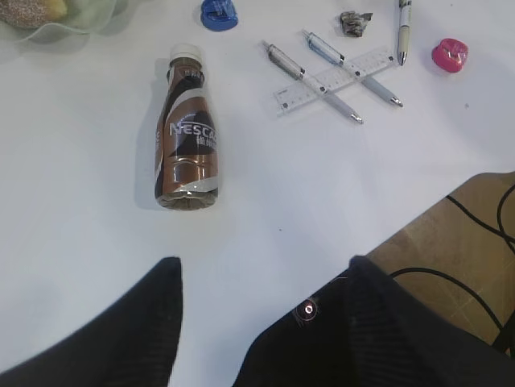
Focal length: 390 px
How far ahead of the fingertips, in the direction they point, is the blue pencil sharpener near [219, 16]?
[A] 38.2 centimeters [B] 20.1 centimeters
[A] 38.2 centimeters
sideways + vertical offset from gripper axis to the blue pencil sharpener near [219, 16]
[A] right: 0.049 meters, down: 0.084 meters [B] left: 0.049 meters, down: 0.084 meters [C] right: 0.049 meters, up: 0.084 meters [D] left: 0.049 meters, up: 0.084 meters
[D] left: 0.049 meters, up: 0.084 meters
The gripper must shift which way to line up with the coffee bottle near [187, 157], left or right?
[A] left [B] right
[A] left
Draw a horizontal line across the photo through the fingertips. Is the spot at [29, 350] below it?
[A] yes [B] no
[A] yes
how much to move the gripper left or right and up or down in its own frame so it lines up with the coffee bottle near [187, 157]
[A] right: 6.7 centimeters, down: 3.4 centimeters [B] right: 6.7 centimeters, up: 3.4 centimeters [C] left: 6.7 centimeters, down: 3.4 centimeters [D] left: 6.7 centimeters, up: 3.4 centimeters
[C] left: 6.7 centimeters, down: 3.4 centimeters
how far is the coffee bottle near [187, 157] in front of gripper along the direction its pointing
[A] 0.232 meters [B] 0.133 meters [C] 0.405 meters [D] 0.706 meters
[A] 0.232 meters
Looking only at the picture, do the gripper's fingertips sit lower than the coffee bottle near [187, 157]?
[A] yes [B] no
[A] yes
